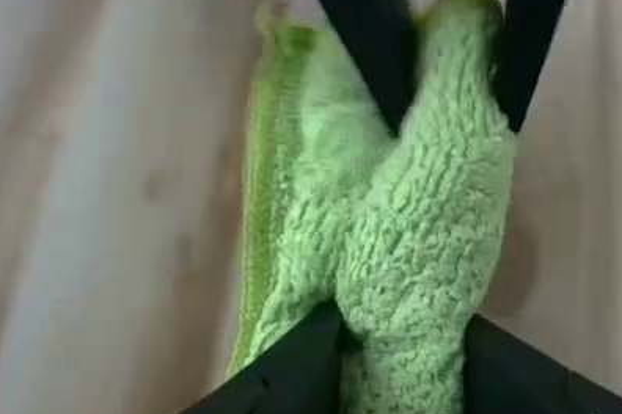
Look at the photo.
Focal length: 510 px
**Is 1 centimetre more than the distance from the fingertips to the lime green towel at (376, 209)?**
no

